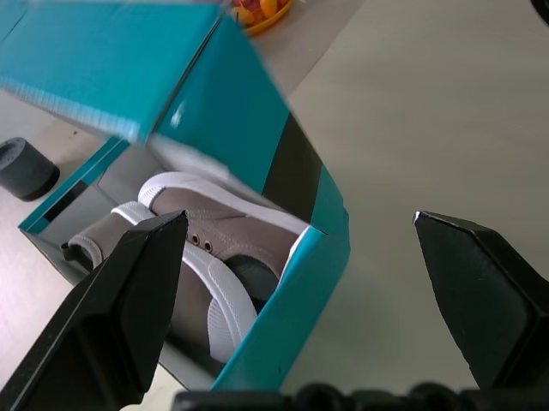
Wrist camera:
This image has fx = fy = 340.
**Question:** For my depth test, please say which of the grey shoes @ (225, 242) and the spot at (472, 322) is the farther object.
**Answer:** grey shoes @ (225, 242)

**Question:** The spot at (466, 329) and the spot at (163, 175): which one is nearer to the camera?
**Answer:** spot at (466, 329)

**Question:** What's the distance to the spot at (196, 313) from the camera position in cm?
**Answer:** 20.0

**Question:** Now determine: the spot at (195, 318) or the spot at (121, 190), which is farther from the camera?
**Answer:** spot at (121, 190)

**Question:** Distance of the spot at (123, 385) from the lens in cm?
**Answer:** 6.7

